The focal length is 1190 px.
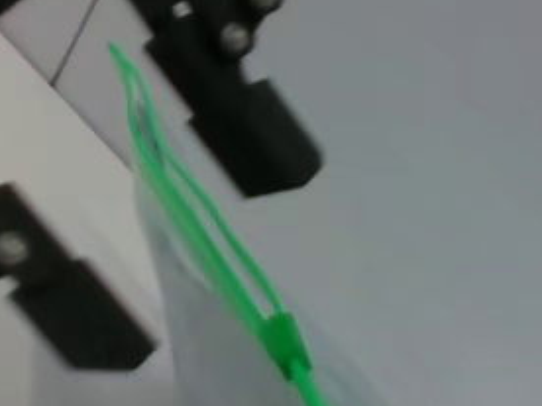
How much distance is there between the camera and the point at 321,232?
536mm

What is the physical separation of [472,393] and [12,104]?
0.254 m

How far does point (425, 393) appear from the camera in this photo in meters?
0.509

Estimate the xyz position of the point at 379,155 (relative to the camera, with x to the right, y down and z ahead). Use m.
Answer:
(0.047, -0.020, 0.514)

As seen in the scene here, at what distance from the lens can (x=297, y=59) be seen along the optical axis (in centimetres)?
53.8

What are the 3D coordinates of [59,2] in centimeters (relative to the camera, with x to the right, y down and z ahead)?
(-11.3, -10.8, 63.4)

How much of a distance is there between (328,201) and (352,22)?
79mm

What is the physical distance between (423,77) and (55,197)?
0.167 m

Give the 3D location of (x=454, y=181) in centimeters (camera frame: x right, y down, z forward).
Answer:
(7.5, -0.9, 49.2)

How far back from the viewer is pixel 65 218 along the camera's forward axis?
510mm

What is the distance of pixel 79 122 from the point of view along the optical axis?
593 mm

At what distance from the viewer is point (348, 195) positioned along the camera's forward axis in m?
0.525

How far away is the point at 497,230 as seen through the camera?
48.2cm

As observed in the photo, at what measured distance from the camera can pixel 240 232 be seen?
56.3 centimetres

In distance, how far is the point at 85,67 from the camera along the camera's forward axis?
62.7cm

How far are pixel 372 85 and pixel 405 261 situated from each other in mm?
77
